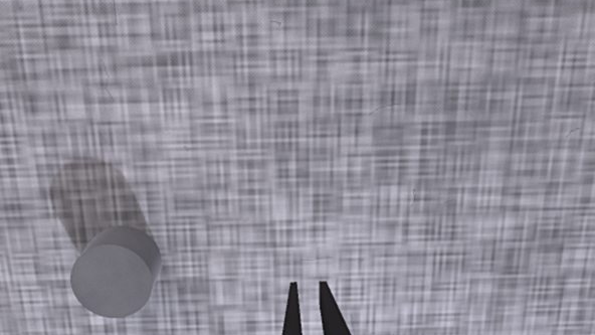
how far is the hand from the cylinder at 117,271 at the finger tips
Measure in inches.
Distance is 6.6 in.
